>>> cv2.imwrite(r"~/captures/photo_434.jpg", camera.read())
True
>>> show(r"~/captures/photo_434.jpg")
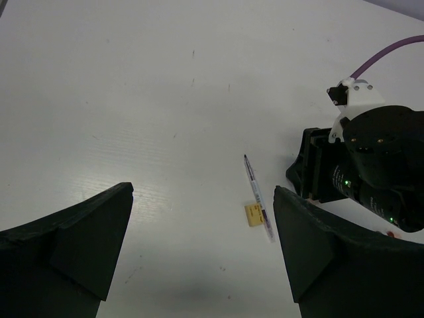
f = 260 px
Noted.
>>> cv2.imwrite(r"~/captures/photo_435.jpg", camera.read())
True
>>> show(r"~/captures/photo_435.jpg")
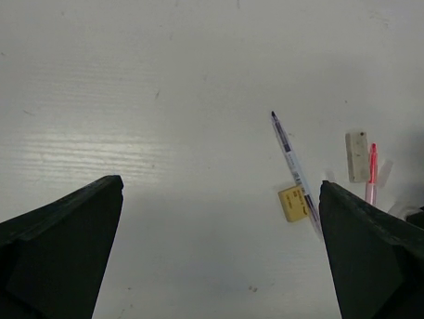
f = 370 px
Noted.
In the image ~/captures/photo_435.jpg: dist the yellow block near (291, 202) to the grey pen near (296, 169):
35 mm.
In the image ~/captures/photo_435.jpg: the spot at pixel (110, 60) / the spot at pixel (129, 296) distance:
219 mm.
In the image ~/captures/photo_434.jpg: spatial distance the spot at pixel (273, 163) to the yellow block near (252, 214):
97 mm.
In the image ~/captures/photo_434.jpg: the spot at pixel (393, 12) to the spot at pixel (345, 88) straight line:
493 mm.
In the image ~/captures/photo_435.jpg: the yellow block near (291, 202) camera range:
363 mm.
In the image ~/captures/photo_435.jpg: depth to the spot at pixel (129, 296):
337 mm.
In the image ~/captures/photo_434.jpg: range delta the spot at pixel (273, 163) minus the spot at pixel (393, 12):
-175 mm.
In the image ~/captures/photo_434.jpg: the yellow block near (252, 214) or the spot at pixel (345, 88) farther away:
The yellow block near (252, 214).
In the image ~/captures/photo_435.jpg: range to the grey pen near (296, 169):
373 mm.
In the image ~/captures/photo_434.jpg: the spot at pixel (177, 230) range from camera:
374 mm.
